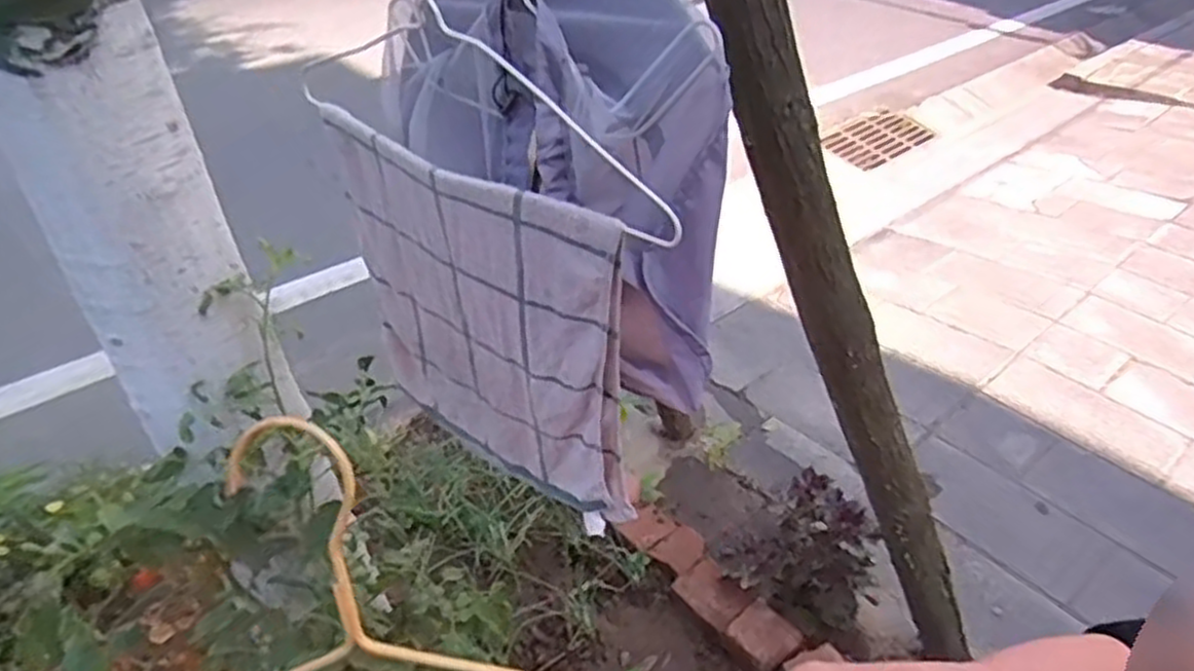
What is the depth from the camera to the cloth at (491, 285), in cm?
67.8
